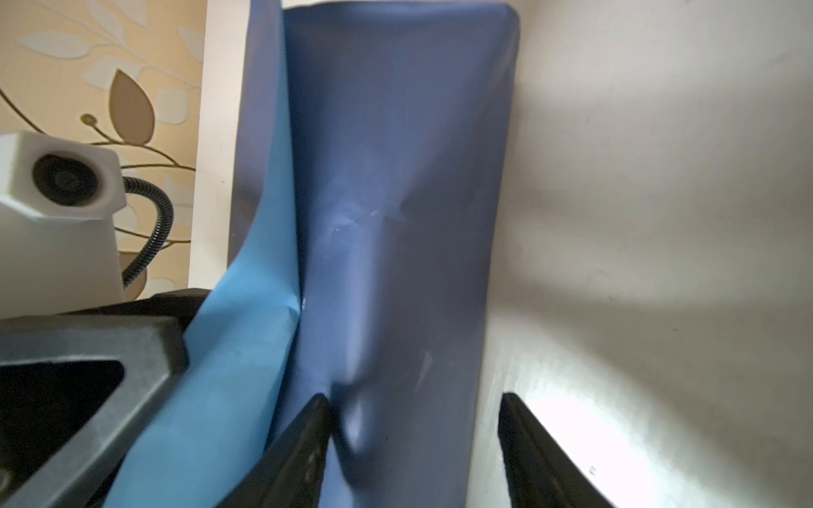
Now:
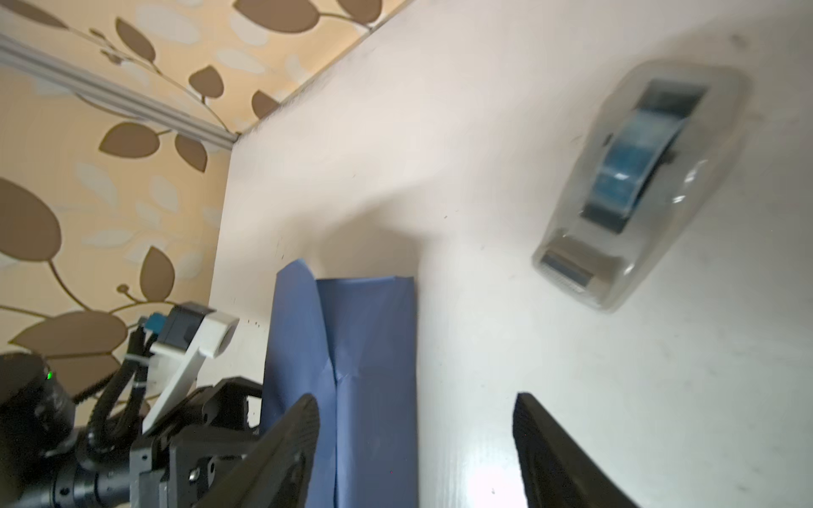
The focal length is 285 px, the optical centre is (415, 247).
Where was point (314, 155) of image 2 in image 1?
out of view
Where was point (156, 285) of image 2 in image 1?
[131, 123]
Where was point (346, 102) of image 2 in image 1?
out of view
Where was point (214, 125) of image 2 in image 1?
out of view
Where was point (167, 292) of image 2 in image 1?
[147, 136]
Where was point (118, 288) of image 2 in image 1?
[83, 118]
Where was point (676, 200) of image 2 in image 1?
out of view
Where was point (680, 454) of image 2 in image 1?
out of view
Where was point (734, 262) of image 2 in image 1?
out of view
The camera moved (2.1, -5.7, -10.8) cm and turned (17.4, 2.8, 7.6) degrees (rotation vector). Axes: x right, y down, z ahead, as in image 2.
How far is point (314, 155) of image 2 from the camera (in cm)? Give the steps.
Match in image 1: out of view, so can't triangulate
Depth by eye: about 42.1 cm
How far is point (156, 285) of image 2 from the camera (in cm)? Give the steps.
Match in image 1: (131, 123)
Lens distortion: small
Without the rotation = (131, 123) rotated by (-17.4, -2.8, -7.6) degrees = (113, 250)
Disparity in x = 113 - 156 = -43 px
Pixels from centre = 113 - 415 = -302 px
Depth = (focal length * move right - pixels from centre * move ahead) / disparity = (285 * 2.1 - (-302) * (-10.8)) / (-43) = (598.5 - 3261.6) / (-43) = -2663.1 / (-43) = 61.9 cm
